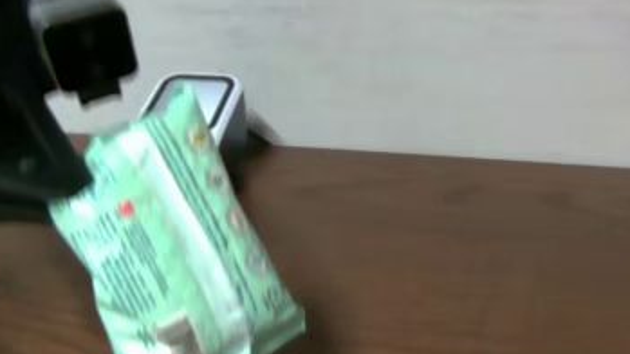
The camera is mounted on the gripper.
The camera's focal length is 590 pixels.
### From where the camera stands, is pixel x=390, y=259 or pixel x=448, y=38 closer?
pixel x=390, y=259

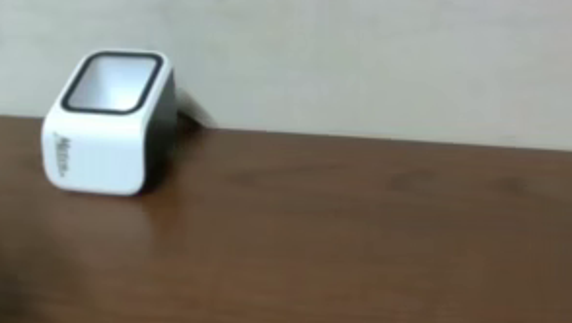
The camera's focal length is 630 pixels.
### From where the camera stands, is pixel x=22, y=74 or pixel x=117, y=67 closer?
pixel x=117, y=67

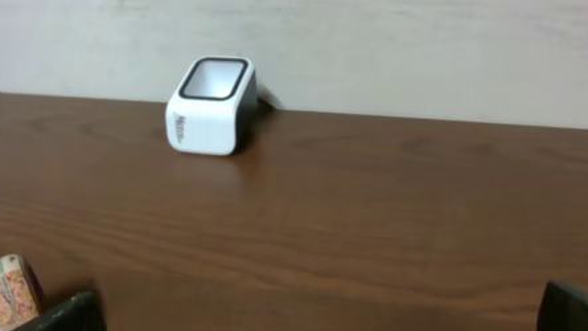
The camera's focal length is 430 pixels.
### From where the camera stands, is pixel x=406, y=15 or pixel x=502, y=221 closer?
pixel x=502, y=221

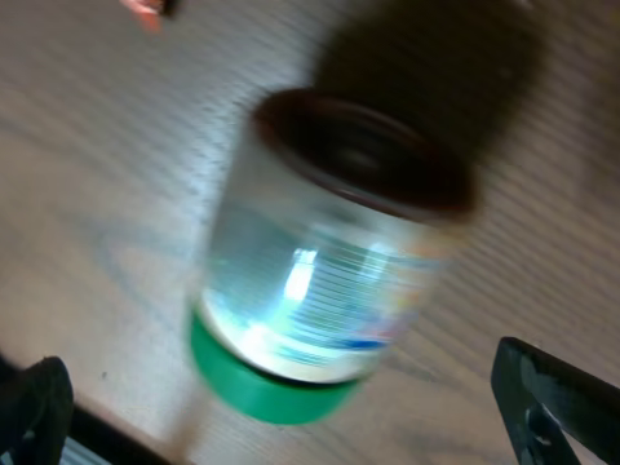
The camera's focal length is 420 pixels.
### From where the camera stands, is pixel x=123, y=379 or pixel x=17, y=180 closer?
pixel x=17, y=180

